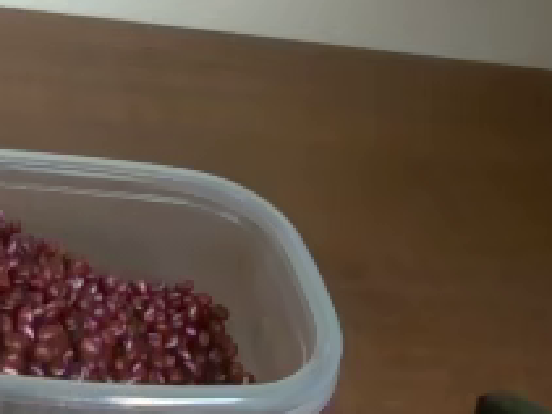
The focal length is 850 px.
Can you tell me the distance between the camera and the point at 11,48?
1.773ft

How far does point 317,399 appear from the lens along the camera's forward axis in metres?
0.257

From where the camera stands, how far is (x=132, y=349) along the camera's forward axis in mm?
270

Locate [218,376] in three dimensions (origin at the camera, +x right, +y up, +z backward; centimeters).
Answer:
(-2.0, -5.4, -28.5)

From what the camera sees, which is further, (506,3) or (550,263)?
(506,3)

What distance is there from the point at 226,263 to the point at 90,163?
0.209 ft

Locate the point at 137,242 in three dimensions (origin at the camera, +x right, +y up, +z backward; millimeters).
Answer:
(-53, -14, -329)

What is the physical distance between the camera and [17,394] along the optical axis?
22.1 centimetres

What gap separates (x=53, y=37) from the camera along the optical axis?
56.9 cm

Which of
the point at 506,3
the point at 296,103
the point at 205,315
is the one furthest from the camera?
the point at 506,3

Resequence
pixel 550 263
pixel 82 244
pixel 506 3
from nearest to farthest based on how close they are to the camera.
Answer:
pixel 82 244 → pixel 550 263 → pixel 506 3

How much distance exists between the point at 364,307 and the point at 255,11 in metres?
0.308

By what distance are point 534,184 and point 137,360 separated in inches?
14.75

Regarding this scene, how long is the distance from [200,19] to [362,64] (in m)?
0.126

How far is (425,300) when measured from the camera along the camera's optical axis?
0.441m

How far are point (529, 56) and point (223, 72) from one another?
287mm

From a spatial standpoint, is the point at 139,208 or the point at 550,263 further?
the point at 550,263

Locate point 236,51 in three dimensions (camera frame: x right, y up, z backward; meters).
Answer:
(-0.029, 0.115, -0.632)

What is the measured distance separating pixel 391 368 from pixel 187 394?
0.550 ft

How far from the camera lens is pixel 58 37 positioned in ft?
1.874

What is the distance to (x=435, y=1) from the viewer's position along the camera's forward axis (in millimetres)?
697

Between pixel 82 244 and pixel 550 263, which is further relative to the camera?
pixel 550 263

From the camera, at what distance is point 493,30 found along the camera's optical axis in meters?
0.728
